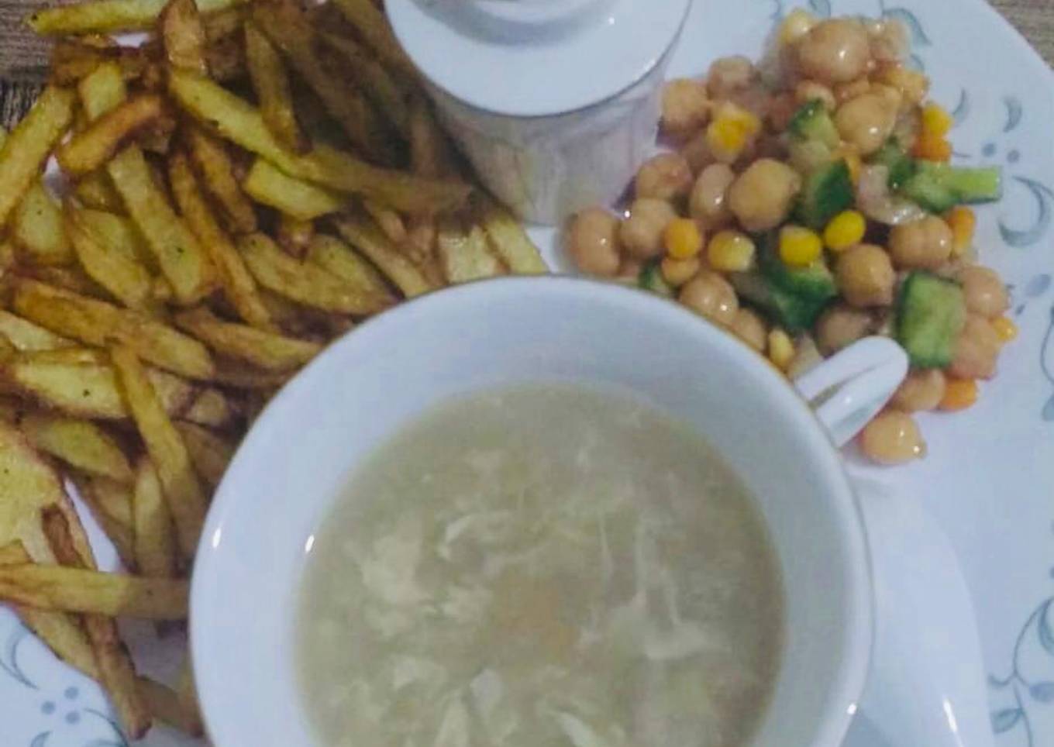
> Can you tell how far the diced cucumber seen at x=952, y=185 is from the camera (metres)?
About 0.392 m.
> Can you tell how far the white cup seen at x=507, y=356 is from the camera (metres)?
About 0.348 m.
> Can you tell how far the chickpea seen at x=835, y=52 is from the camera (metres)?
About 0.392 m.
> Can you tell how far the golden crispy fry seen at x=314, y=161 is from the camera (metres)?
About 0.384 m.
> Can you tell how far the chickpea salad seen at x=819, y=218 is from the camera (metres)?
About 0.389 m.
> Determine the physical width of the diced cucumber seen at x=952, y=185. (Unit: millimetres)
Just about 7 mm.
